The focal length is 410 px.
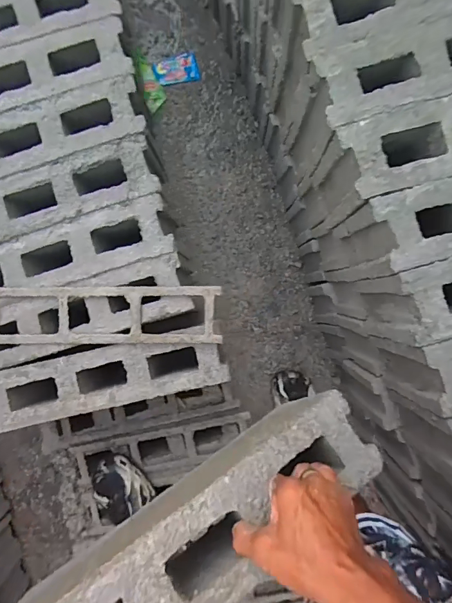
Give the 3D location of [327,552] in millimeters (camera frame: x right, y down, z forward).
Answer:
(78, 193, 316)

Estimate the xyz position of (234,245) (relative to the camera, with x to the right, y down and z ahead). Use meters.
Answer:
(0.024, -0.155, 1.127)

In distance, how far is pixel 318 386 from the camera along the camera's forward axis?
1.125 metres

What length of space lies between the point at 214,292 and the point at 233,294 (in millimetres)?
489

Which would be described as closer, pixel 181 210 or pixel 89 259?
pixel 89 259

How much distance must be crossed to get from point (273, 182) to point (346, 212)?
564 mm

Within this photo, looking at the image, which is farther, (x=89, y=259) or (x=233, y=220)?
(x=233, y=220)

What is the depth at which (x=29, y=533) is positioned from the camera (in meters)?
1.110

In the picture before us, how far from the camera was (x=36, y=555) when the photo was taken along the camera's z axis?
110.0 centimetres

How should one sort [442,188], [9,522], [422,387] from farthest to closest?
1. [9,522]
2. [422,387]
3. [442,188]

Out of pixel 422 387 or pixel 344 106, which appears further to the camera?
pixel 422 387

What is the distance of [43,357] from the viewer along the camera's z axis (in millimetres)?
671

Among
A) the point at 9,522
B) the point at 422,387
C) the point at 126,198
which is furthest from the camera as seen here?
the point at 9,522

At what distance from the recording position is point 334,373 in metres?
1.115

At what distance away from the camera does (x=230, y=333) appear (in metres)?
1.134

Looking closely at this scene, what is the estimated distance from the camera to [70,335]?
2.138ft

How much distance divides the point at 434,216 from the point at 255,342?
2.210 feet

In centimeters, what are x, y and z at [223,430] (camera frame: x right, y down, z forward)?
(-0.5, 27.1, 86.6)

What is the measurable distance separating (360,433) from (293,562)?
0.821 metres

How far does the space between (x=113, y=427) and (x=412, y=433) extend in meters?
0.572

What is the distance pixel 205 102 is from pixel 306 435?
3.275 ft

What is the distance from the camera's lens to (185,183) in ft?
3.640

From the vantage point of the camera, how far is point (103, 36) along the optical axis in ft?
2.145
